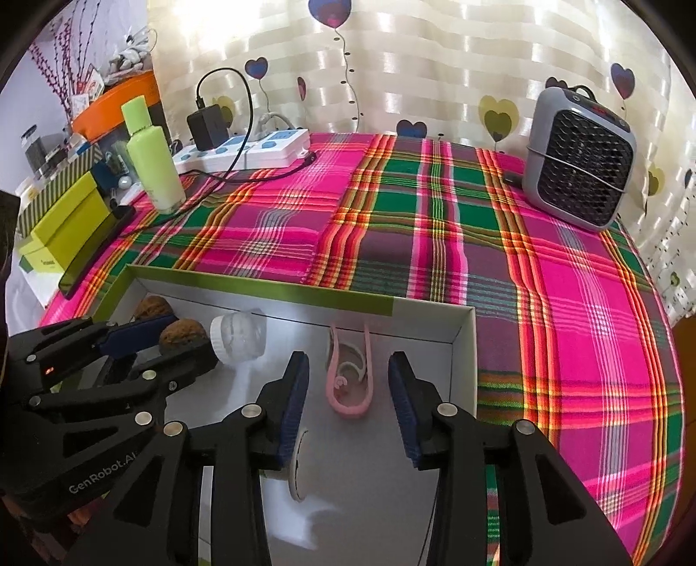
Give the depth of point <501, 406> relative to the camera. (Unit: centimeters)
Roughly 11.2 centimeters.
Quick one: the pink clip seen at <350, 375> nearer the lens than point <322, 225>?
yep
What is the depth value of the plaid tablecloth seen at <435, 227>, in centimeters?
It's 19.8 centimeters away.
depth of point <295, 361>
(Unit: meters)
0.108 meters or so.
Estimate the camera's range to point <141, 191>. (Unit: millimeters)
Depth: 353 millimeters.
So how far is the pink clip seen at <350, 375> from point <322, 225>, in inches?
Roughly 5.1 inches.
